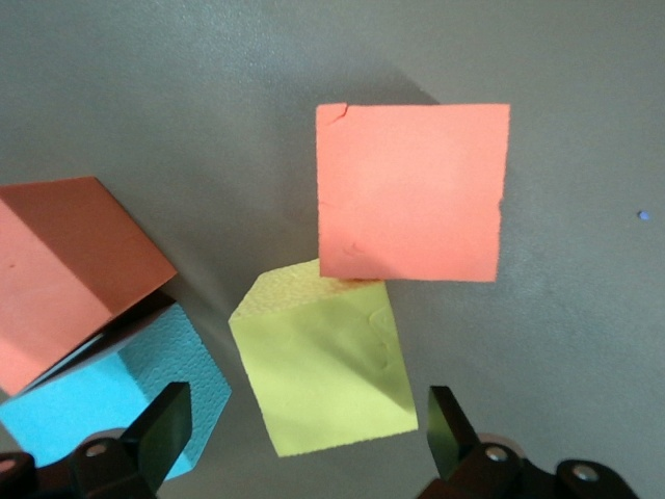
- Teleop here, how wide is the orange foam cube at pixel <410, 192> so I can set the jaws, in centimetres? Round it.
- About 6cm.
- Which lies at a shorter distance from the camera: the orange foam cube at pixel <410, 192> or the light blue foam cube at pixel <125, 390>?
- The orange foam cube.
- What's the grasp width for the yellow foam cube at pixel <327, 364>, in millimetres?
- About 59mm.
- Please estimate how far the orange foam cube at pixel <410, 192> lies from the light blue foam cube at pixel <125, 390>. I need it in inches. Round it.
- About 5in.
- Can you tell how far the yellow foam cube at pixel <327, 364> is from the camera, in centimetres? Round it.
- About 15cm.
